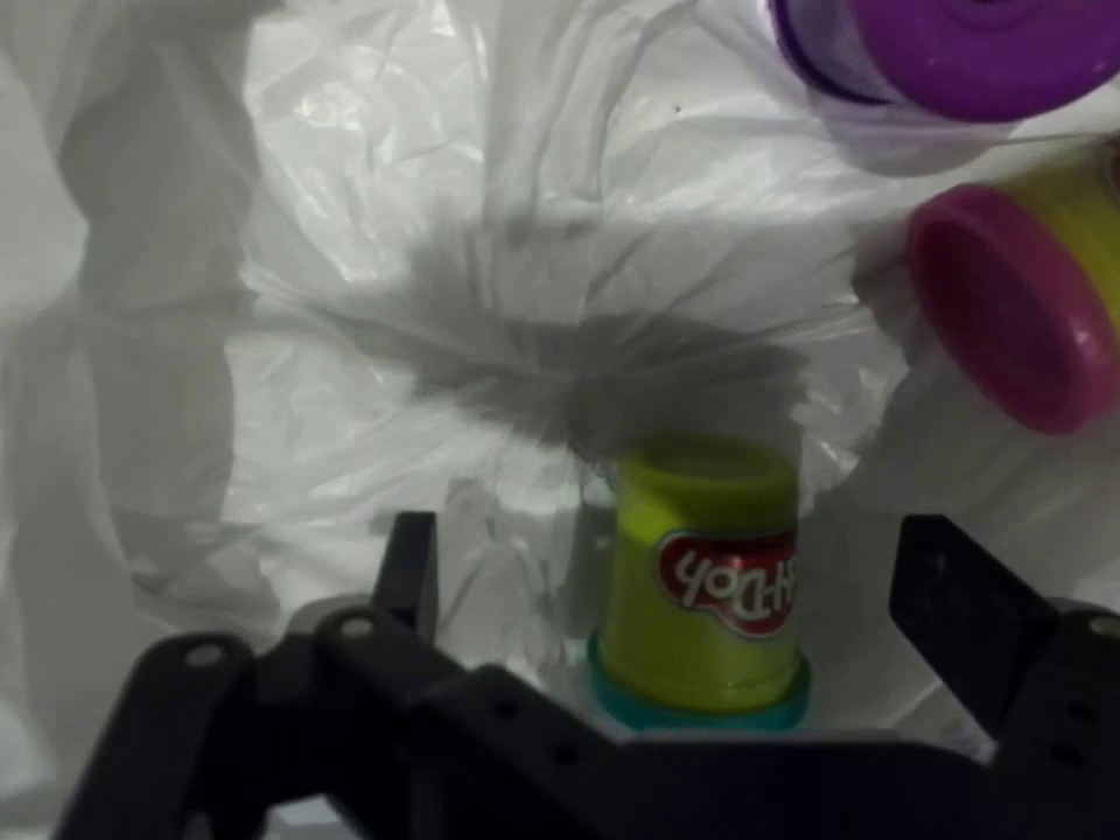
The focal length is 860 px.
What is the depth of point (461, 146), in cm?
17.1
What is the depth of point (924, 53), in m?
0.118
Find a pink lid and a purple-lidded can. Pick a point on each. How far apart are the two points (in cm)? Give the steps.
Pink lid: at (1021, 312), depth ≈ 15.6 cm
Purple-lidded can: at (1019, 47), depth ≈ 11.6 cm
Gap across the image ≈ 3.9 cm
Depth gap = 15.6 - 11.6 = 4.0 cm
Straight-line distance = √(gap across the image² + depth gap²) = √(3.9² + 4.0²) = 5.6 cm
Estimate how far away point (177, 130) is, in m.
0.180
